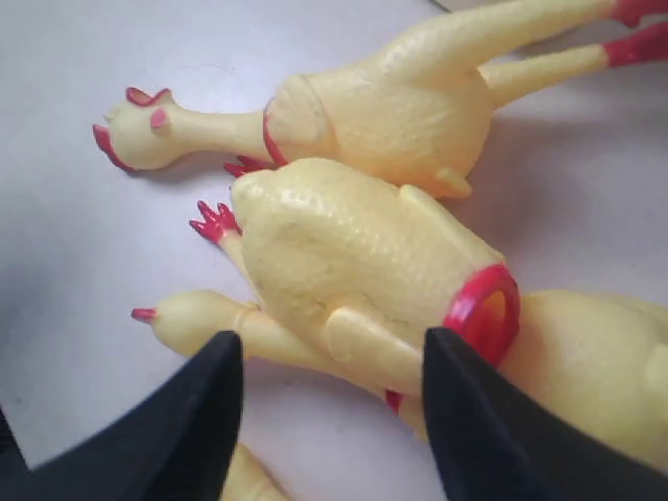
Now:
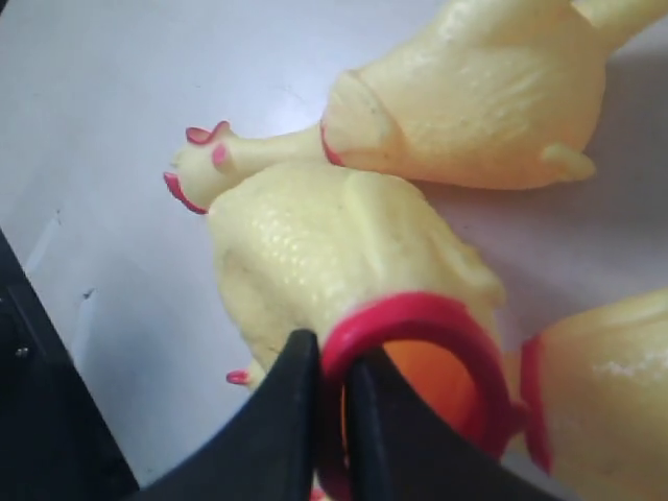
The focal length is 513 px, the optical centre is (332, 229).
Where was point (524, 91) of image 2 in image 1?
[433, 124]
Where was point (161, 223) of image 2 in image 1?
[76, 173]
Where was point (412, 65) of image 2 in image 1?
[355, 84]
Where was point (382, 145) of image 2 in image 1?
[317, 142]
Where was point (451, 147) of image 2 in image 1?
[372, 155]
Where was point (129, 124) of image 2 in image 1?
[54, 70]
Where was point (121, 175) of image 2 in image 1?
[36, 118]
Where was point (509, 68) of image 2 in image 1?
[426, 104]
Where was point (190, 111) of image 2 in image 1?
[125, 71]
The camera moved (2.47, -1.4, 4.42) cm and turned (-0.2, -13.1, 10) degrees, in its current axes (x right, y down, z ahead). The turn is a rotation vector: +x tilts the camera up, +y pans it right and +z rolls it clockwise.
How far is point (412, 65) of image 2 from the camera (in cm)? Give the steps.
Match in image 1: (355, 84)
Lens distortion: small
With the camera's turn undone = (355, 84) rotated by (0.2, 13.1, -10) degrees = (448, 65)
Shift in x = 448 - 412 = 36 px
Pixels from centre = 448 - 332 = 116 px
Depth = (focal length × move right - pixels from centre × move ahead) / shift = (513 × 2.47 - 116 × 4.42) / 36 = (1267.11 - 512.72) / 36 = 754.39 / 36 = 21.0 cm
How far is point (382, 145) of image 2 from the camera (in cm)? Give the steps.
Match in image 1: (317, 142)
Lens distortion: small
With the camera's turn undone = (317, 142) rotated by (0.2, 13.1, -10) degrees = (420, 132)
Shift in x = 420 - 382 = 38 px
Pixels from centre = 420 - 332 = 88 px
Depth = (focal length × move right - pixels from centre × move ahead) / shift = (513 × 2.47 - 88 × 4.42) / 38 = (1267.11 - 388.96) / 38 = 878.15 / 38 = 23.1 cm
